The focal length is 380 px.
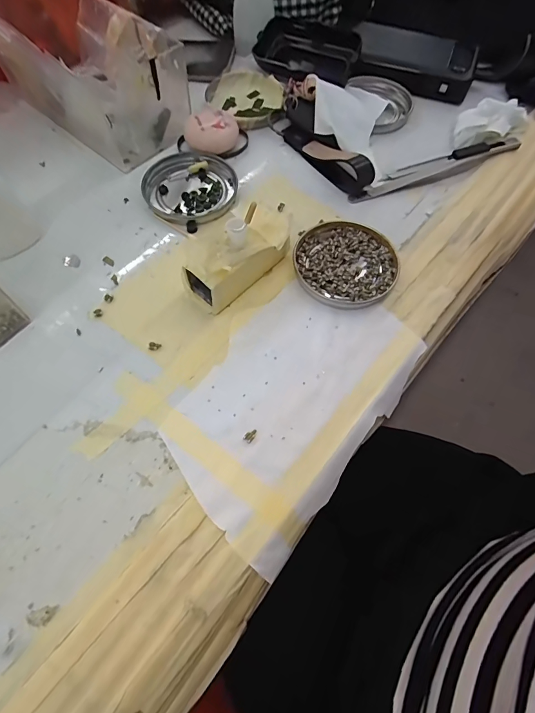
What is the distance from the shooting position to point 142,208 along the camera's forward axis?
1.032ft

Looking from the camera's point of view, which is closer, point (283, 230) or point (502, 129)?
point (283, 230)

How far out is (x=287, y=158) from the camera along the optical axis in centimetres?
35.0

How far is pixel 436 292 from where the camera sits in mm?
285

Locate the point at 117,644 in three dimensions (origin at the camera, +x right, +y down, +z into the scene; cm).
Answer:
(-7.3, 14.0, 18.2)

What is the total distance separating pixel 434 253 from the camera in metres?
0.300

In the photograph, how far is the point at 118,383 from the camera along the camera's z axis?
0.248 metres

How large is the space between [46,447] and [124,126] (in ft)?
0.845

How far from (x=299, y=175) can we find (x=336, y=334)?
16.9cm

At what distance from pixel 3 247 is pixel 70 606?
0.251m

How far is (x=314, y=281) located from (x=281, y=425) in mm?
113

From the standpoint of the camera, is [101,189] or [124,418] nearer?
[124,418]

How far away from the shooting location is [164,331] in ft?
0.870

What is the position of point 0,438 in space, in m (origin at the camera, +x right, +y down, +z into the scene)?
(-0.165, 0.050, 0.231)

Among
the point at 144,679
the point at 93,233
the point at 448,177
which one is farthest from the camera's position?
the point at 448,177

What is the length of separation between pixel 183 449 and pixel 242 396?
5.0 cm

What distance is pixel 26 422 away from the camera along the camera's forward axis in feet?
0.773

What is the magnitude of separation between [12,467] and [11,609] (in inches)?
2.92

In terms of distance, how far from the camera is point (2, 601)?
195 millimetres

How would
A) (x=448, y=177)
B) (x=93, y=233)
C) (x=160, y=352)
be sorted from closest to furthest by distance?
(x=160, y=352) → (x=93, y=233) → (x=448, y=177)

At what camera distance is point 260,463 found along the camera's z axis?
22.5cm

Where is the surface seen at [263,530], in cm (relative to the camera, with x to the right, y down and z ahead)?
(-0.2, 9.7, 21.0)
